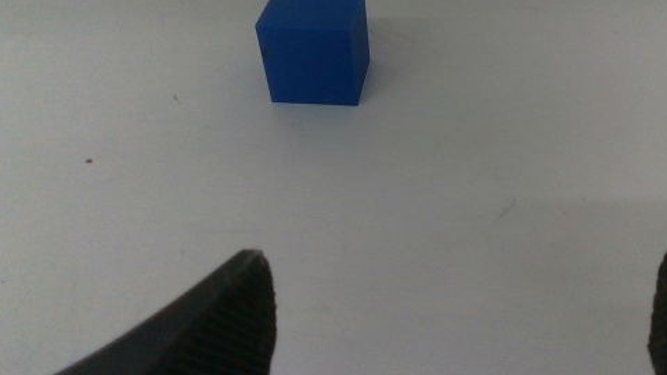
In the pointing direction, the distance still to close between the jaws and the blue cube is 23 centimeters.
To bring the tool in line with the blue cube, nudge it left.
